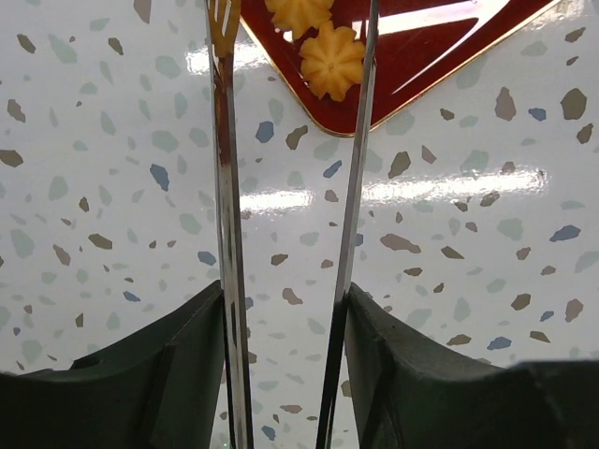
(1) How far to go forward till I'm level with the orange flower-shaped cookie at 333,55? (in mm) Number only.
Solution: 141
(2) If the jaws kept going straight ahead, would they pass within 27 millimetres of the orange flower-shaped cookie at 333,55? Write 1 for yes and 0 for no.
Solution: 0
